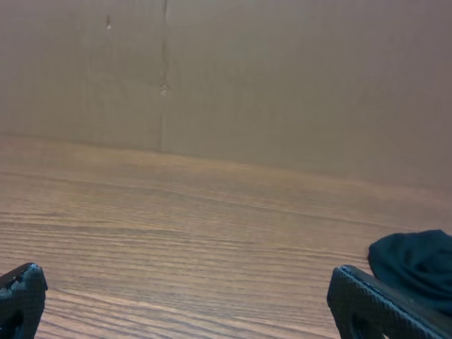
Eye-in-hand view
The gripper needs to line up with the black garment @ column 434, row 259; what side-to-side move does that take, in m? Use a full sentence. The lateral offset of the black garment @ column 434, row 259 from the gripper fingertips is 0.297 m right.
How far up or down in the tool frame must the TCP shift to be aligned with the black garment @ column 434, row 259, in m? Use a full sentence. The up/down offset of the black garment @ column 434, row 259 from the tool axis, in the gripper's frame, is 0.180 m down.
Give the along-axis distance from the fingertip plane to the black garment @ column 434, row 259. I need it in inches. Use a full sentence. The fingertips would come level with the black garment @ column 434, row 259 after a forward move of 8.5 in.
